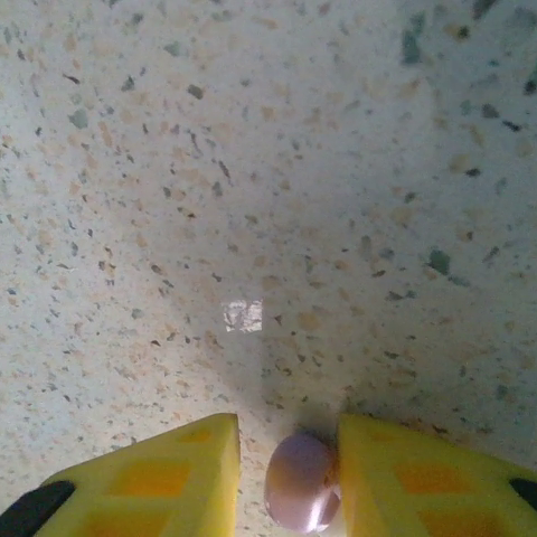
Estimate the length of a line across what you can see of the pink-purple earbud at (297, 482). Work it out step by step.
True span ≈ 1.5 cm
Endpoints: (265, 482), (337, 482)
Apparent span = 337 − 265 = 72 px
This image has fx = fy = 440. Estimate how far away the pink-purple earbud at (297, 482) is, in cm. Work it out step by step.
Depth = focal length × true span / apparent span = 440 × 1.5 / 72 = 9.2 cm
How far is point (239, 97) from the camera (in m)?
0.070
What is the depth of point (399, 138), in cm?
6.3
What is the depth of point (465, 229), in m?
0.065
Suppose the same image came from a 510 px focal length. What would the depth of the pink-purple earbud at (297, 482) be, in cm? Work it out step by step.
Depth = focal length × true span / apparent span = 510 × 1.5 / 72 = 10.6 cm
